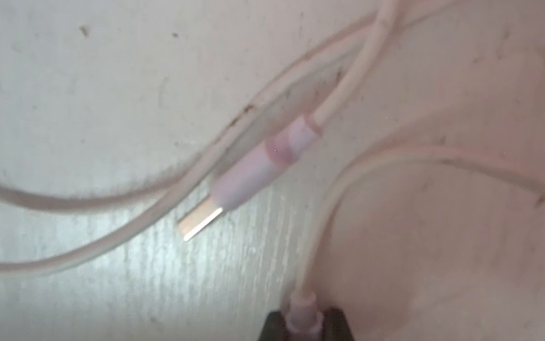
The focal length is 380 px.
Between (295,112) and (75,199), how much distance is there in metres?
0.060

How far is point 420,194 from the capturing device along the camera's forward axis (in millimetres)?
83

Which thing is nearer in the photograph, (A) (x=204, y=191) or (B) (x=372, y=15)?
(B) (x=372, y=15)

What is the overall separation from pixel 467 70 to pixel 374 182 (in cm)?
3.0

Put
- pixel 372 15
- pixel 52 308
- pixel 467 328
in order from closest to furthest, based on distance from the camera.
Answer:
pixel 372 15, pixel 467 328, pixel 52 308

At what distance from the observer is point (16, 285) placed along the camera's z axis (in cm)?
11.6

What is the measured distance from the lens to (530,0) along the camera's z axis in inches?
2.56

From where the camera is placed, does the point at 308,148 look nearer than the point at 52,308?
Yes

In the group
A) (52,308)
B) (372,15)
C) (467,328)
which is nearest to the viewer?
(372,15)

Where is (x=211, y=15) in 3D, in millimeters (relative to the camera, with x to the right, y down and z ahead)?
(-13, -31, 79)

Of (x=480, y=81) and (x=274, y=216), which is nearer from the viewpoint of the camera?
(x=480, y=81)

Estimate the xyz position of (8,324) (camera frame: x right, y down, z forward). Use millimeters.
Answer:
(-74, 39, 121)

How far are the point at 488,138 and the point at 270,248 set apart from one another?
0.183 feet

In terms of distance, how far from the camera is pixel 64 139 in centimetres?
9.6

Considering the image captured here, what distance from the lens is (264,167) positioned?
0.088m

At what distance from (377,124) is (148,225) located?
0.200 ft

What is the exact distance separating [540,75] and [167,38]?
0.258ft

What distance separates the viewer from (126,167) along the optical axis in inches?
3.76

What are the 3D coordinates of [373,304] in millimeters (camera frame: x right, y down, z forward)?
(25, 30, 95)

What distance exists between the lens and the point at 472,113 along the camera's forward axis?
0.245ft

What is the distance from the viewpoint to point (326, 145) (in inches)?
3.30

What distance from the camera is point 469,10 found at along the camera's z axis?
0.068 m

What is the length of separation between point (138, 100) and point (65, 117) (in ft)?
0.064
